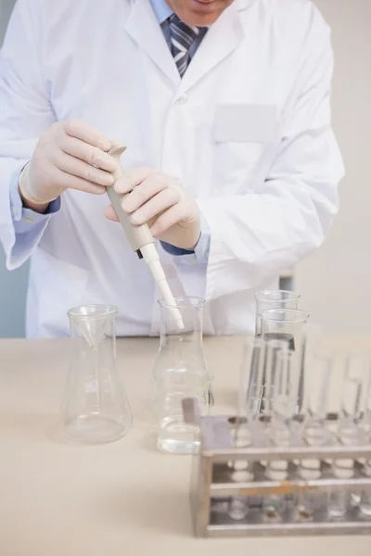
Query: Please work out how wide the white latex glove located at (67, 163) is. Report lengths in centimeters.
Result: Around 9.4 cm
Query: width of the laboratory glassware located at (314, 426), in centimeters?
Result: Around 1.8 cm
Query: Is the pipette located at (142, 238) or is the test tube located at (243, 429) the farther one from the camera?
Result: The pipette
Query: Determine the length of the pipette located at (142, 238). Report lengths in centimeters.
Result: Around 22.6 cm
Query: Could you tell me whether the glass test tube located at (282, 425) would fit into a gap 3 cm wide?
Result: Yes
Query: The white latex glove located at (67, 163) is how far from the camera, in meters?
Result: Around 1.233 m
